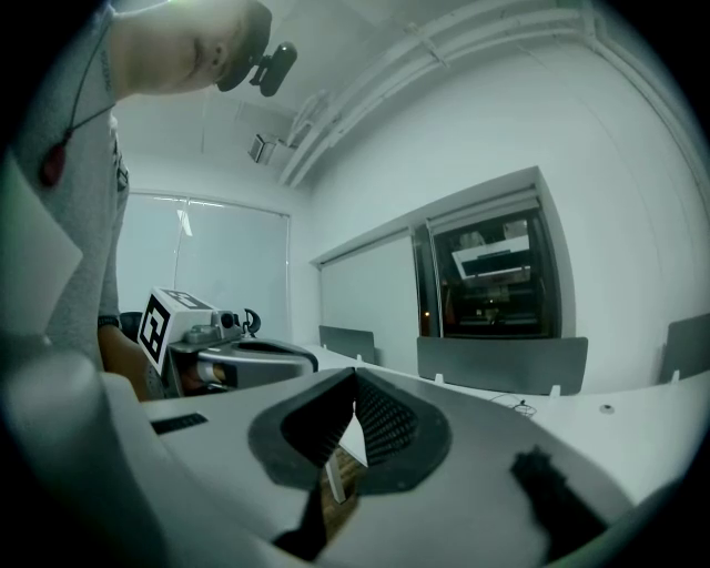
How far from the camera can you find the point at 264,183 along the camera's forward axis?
5.683 feet

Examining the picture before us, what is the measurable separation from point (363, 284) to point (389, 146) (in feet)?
3.98

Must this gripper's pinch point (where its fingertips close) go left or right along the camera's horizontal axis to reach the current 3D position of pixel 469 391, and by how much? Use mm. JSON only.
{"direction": "right", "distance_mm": 543}

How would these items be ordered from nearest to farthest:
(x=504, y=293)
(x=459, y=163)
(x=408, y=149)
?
(x=459, y=163) < (x=504, y=293) < (x=408, y=149)

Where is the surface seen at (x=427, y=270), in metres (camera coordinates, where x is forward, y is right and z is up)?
(1.116, 0.492, 0.092)

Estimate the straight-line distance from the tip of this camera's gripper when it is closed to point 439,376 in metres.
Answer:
0.90

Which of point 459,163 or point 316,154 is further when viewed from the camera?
point 316,154

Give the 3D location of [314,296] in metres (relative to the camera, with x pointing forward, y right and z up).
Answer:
(2.001, -0.523, -0.166)

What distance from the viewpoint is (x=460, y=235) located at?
100.3cm

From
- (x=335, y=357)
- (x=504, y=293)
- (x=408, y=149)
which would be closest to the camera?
(x=504, y=293)

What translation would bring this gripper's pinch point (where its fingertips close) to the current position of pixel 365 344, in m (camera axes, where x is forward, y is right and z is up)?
(1.083, 0.068, -0.399)

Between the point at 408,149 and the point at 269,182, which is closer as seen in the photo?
the point at 408,149

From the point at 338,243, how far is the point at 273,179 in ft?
4.37

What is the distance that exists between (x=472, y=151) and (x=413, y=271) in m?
0.85

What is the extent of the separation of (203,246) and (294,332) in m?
1.32

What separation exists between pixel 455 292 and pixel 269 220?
6.614ft

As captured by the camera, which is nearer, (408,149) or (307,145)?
(408,149)

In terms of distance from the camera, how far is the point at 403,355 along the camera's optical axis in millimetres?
1159

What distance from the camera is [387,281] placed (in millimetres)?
1307

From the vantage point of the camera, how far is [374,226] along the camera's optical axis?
1.23m

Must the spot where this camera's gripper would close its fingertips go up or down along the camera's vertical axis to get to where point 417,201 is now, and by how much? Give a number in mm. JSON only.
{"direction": "up", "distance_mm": 573}

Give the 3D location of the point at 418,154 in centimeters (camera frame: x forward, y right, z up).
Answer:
(94.9, 42.4, 88.9)

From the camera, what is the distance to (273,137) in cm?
152.6

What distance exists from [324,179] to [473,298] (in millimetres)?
2073

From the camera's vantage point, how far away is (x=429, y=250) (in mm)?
1103

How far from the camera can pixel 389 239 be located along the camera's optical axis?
4.311 ft

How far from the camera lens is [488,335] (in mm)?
875
